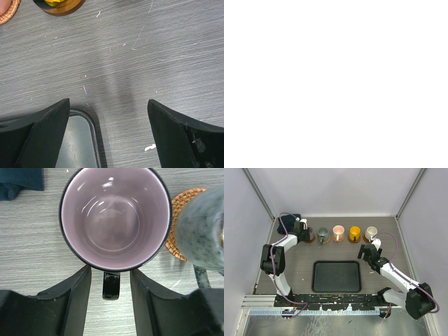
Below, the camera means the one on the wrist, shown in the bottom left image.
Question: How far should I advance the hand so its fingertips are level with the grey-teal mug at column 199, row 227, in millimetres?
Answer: 18 millimetres

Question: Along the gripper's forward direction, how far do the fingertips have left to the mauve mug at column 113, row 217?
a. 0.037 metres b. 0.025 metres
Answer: a

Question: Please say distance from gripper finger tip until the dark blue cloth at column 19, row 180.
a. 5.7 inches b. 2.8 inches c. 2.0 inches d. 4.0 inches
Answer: a

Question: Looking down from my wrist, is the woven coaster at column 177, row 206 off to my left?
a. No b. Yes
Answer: a

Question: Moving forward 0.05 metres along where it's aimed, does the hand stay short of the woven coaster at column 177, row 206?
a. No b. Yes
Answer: b

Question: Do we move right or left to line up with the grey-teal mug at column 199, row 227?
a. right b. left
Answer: a

